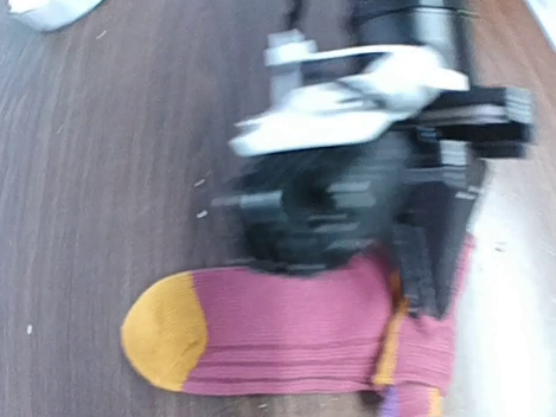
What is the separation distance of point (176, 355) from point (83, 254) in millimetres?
104

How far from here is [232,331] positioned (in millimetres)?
205

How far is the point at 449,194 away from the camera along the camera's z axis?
135 millimetres

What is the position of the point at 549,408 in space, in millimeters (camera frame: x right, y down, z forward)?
(146, 108, 162)

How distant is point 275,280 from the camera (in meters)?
0.21

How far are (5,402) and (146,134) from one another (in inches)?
8.74

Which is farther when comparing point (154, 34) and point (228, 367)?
point (154, 34)

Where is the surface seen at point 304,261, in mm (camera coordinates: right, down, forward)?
(6, 12, 88)

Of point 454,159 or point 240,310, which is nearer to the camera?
point 454,159

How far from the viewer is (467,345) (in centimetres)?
18.6

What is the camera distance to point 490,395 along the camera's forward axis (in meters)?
0.17

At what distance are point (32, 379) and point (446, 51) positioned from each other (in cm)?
30.5

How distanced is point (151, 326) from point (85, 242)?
0.09m

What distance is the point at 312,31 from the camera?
287 millimetres

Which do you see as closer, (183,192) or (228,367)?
(228,367)

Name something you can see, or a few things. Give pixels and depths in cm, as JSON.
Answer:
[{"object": "dark red sock", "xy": [286, 335], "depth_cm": 20.0}]

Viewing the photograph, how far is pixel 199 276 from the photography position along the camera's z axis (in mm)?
218

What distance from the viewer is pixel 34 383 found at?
221 millimetres
